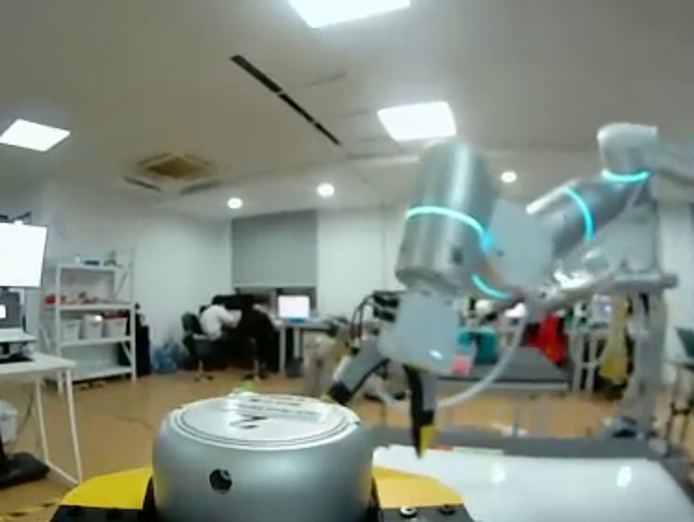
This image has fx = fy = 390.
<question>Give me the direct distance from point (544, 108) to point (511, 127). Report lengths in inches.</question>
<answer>Around 17.9 inches.</answer>
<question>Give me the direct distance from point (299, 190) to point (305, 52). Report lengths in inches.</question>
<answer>Around 108.1 inches.</answer>
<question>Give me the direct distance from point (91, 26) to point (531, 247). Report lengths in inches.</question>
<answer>Around 97.3 inches.</answer>
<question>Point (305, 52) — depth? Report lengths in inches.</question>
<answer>Looks like 92.3 inches.</answer>
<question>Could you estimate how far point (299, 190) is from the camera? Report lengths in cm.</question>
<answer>I'd say 502.4 centimetres.</answer>
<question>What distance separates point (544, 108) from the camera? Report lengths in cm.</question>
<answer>Maybe 291.2 centimetres.</answer>
